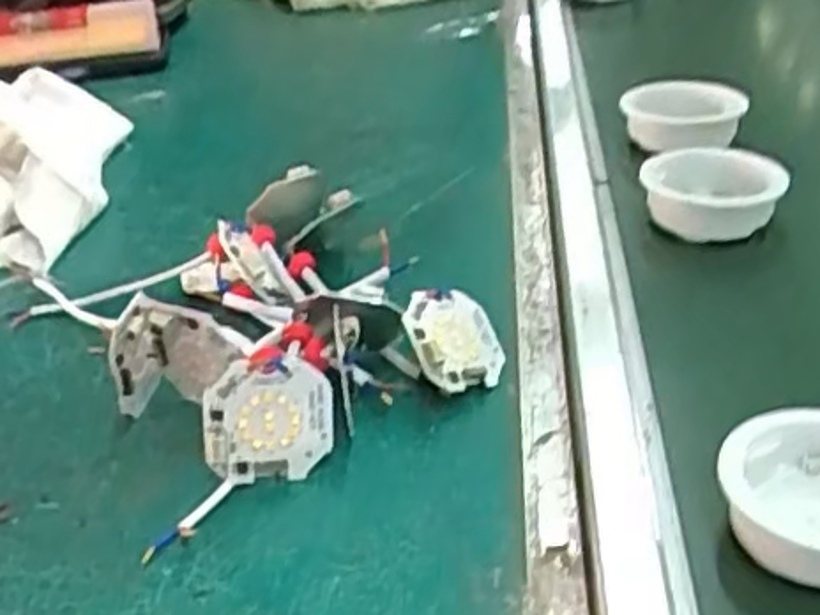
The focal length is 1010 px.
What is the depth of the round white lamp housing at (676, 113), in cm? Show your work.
Endpoints: (620, 113), (749, 101)
Physical size ≈ 8.0 cm
Size in pixels = √((749 - 620)² + (113 - 101)²) = 130 px
Distance from the camera = focal length · physical size / size in pixels = 1010 · 8.0 / 130 = 62.2 cm
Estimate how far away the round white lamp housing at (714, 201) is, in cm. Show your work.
Endpoints: (638, 180), (790, 180)
Physical size ≈ 8.2 cm
Size in pixels = 790 - 638 = 152 px
Distance from the camera = focal length · physical size / size in pixels = 1010 · 8.2 / 152 = 54.5 cm
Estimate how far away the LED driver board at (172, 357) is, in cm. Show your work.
Endpoints: (107, 347), (253, 347)
Physical size ≈ 6.1 cm
Size in pixels = 253 - 107 = 146 px
Distance from the camera = focal length · physical size / size in pixels = 1010 · 6.1 / 146 = 42.2 cm
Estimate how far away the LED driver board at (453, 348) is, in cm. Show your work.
Endpoints: (453, 289), (453, 395)
Physical size ≈ 4.6 cm
Size in pixels = 395 - 289 = 106 px
Distance from the camera = focal length · physical size / size in pixels = 1010 · 4.6 / 106 = 43.8 cm
